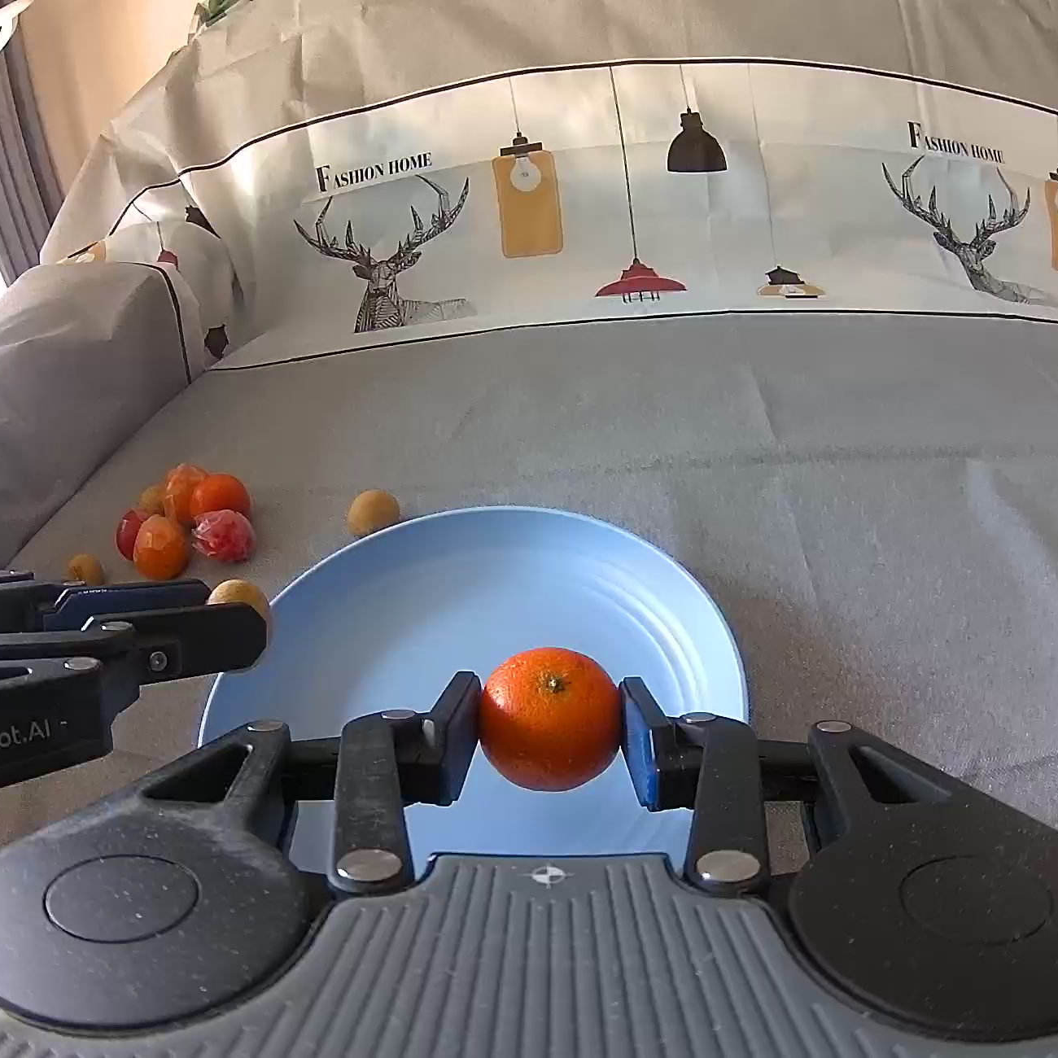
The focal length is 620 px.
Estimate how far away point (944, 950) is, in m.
0.038
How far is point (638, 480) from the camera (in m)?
0.320
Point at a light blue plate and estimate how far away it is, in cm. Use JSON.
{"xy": [435, 596], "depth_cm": 26.8}
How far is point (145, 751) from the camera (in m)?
0.226
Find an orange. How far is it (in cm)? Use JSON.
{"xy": [548, 710], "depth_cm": 12.4}
